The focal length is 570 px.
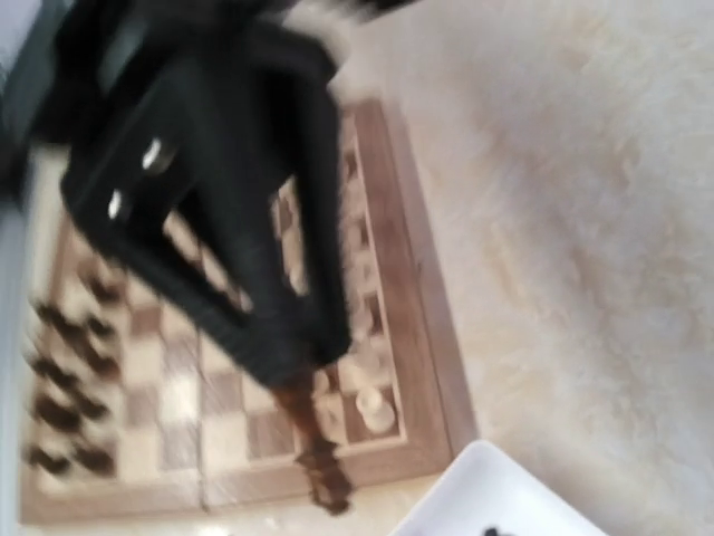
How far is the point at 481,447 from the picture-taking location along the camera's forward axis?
11.01 inches

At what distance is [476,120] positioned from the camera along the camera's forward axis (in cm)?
43.4

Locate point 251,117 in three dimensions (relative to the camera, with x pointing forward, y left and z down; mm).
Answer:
(133, 24, -36)

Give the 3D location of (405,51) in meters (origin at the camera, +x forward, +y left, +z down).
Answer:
(0.493, -0.048, -0.195)

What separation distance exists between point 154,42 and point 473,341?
0.275 meters

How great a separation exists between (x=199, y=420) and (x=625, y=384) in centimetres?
25.4

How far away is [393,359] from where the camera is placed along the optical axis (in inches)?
12.78

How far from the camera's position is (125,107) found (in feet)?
0.429

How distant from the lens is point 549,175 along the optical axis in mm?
393

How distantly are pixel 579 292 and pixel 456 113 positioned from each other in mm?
180

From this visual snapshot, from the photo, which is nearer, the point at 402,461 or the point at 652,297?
the point at 402,461

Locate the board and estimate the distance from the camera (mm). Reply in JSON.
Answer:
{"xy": [415, 279], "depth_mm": 348}

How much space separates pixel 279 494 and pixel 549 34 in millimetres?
429

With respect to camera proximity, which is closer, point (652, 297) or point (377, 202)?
point (652, 297)

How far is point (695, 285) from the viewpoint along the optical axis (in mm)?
327

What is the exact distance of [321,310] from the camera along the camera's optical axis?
0.154 metres

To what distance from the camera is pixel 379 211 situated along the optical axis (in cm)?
37.9

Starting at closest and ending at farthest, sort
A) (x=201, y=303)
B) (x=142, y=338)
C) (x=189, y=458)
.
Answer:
(x=201, y=303) < (x=189, y=458) < (x=142, y=338)
